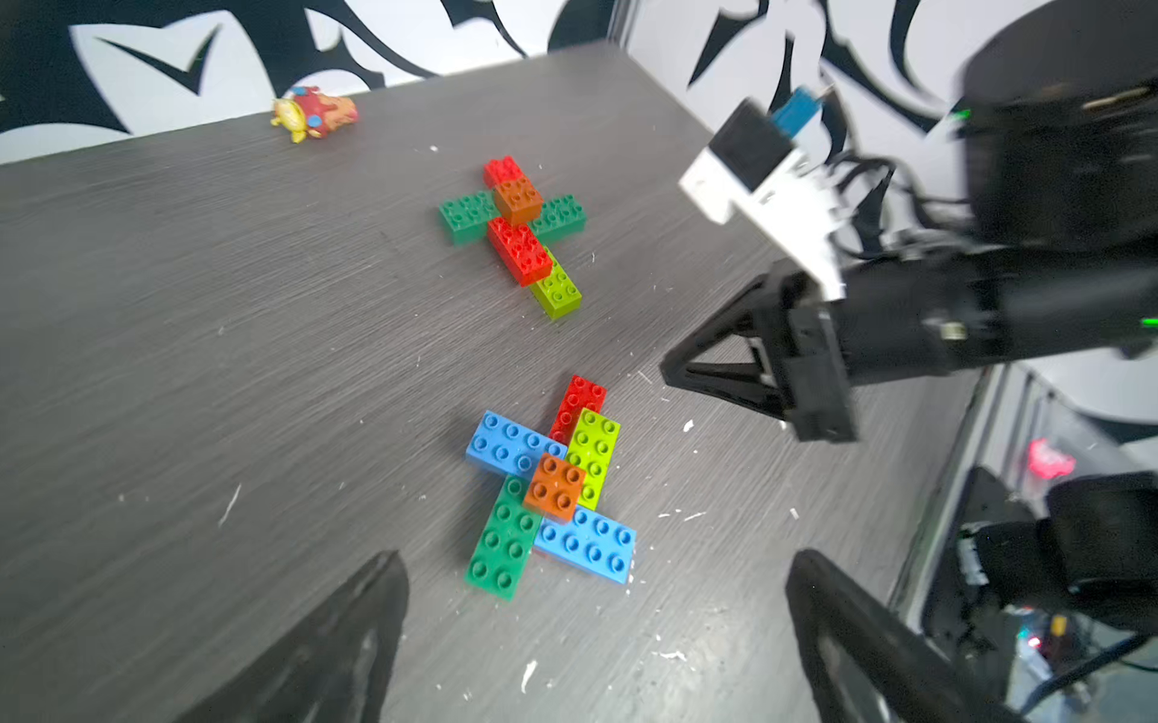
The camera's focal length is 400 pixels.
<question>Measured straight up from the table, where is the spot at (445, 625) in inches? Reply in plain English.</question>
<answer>Its height is 0.0 inches.</answer>
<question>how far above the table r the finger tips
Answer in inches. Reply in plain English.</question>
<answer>The drop is 8.5 inches.</answer>
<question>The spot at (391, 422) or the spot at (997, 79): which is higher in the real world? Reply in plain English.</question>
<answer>The spot at (997, 79) is higher.</answer>
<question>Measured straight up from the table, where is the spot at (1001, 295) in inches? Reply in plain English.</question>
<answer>Its height is 9.5 inches.</answer>
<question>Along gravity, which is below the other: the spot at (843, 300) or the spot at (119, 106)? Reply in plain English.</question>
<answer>The spot at (119, 106) is lower.</answer>
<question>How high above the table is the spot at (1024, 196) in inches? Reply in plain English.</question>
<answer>Its height is 10.6 inches.</answer>
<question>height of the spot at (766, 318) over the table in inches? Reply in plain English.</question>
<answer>Its height is 7.6 inches.</answer>
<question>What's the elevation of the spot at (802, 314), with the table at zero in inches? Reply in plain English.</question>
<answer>Its height is 7.9 inches.</answer>
